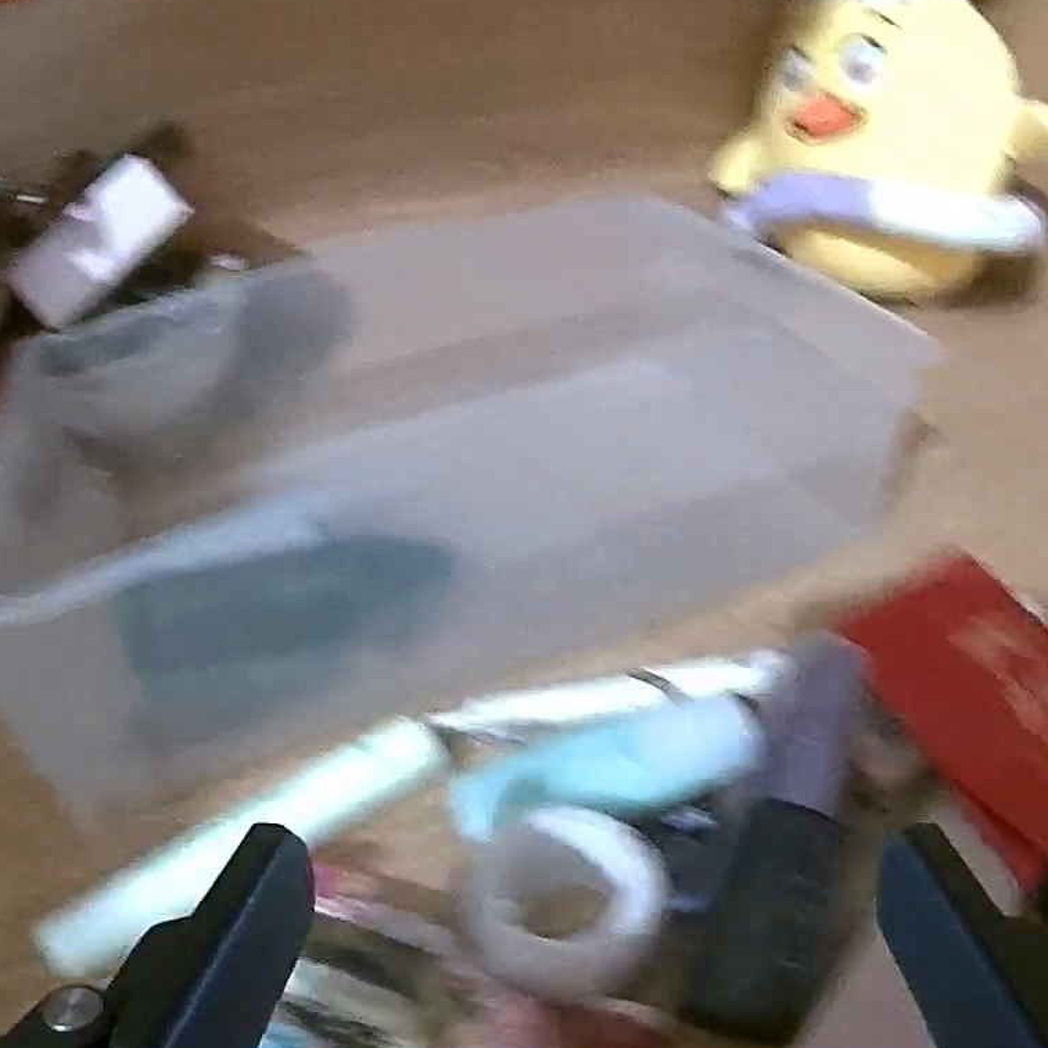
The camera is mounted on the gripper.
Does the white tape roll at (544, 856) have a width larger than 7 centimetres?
No

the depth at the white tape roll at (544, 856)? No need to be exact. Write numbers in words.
Seventeen centimetres

